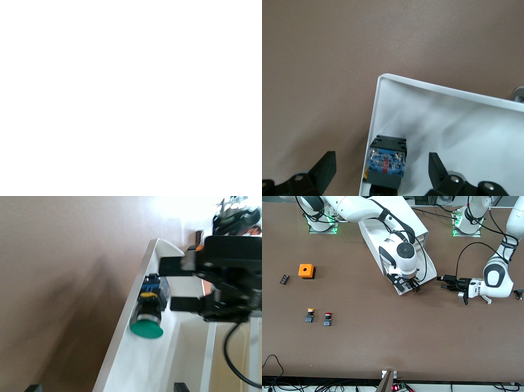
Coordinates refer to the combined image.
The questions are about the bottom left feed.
Input: Would a 0.052 m advance of the TCP along its approach vector fall short of the green-capped button at pixel column 147, row 314?
Output: yes
Input: How far do I shift left or right to line up with the green-capped button at pixel column 147, row 314?
Output: right: 0.038 m
Input: How far up or down in the gripper frame must the TCP shift to be aligned with the green-capped button at pixel column 147, row 314?
Output: up: 0.043 m
